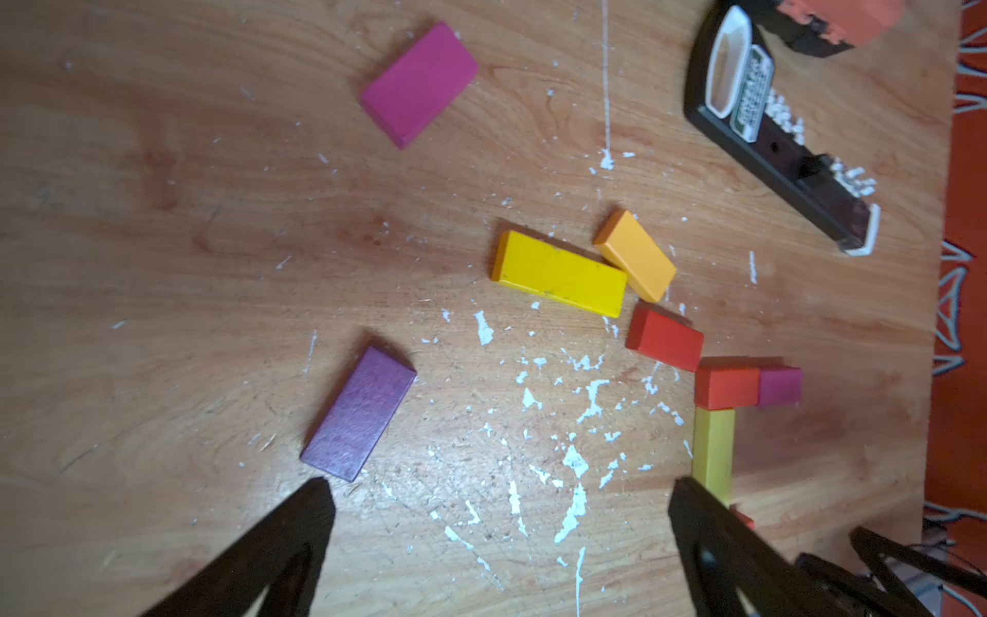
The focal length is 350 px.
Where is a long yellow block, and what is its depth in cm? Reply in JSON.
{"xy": [714, 422], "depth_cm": 27.0}
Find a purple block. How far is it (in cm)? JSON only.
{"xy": [337, 451], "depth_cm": 16.7}
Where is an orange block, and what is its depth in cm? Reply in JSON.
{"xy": [728, 386], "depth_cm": 27.4}
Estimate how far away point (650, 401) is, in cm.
26.1
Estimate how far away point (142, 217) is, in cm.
14.8
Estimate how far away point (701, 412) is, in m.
0.276
